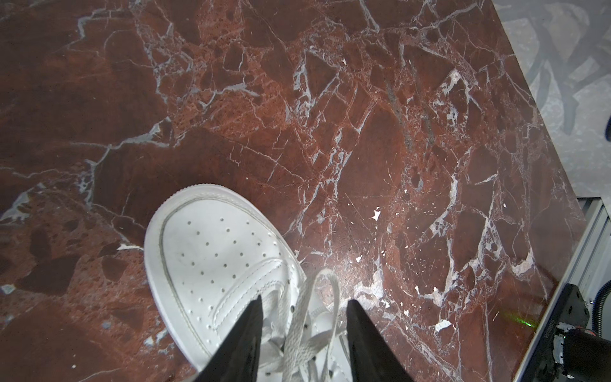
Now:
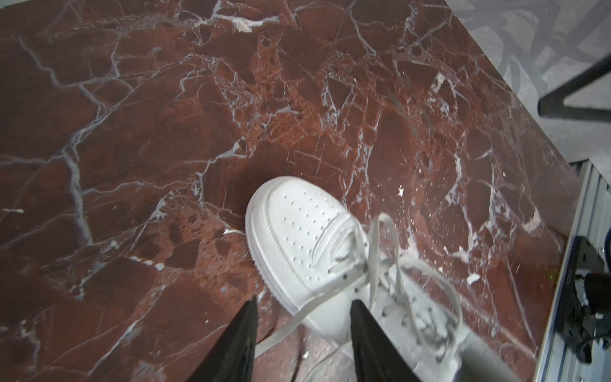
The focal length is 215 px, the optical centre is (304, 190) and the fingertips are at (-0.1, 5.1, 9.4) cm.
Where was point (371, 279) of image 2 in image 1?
[285, 369]
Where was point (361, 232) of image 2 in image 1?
[291, 290]
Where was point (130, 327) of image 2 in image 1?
out of view
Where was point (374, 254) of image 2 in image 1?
[295, 335]
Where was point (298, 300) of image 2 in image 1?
[197, 360]
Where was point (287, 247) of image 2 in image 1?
[183, 295]
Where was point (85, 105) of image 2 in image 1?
out of view
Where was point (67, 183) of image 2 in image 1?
out of view
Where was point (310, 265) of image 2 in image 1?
[210, 327]
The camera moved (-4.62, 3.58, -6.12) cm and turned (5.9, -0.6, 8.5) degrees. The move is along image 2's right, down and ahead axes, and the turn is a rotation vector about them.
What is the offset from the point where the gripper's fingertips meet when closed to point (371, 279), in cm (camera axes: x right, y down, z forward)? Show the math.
Same point in image 1: (285, 369)
Lens distortion: small
Without the rotation = (285, 369) rotated by (-5.9, 0.6, -8.5) degrees = (317, 411)
Shift in y = 411 - 279 = 132 px
Pixels from centre = 411 - 190 = 221 px
Depth = (focal length * move down - pixels from centre * move ahead) / shift = (215 * 3.58 - 221 * (-6.12)) / 132 = (769.7 - (-1352.52)) / 132 = 2122.22 / 132 = 16.1 cm
Right of the camera ~ 5.1 cm
Down from the camera ~ 6.3 cm
From the fingertips = (right, down, depth) - fingertips = (5.1, 6.3, 16.1) - (-0.1, 5.1, 9.4) = (5.2, 1.2, 6.7) cm
Would closing now pinch that exact spot? no
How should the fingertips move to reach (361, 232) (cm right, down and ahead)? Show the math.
Same point in image 1: (291, 290)
Lens distortion: small
Without the rotation = (291, 290) rotated by (-5.9, 0.6, -8.5) degrees = (310, 319)
Shift in y = 319 - 232 = 87 px
Pixels from centre = 319 - 190 = 129 px
Depth = (focal length * move down - pixels from centre * move ahead) / shift = (215 * 3.58 - 129 * (-6.12)) / 87 = (769.7 - (-789.48)) / 87 = 1559.18 / 87 = 17.9 cm
Right of the camera ~ 4.8 cm
Down from the camera ~ 3.3 cm
From the fingertips = (right, down, depth) - fingertips = (4.8, 3.3, 17.9) - (-0.1, 5.1, 9.4) = (4.9, -1.8, 8.5) cm
Would closing now pinch that exact spot? no
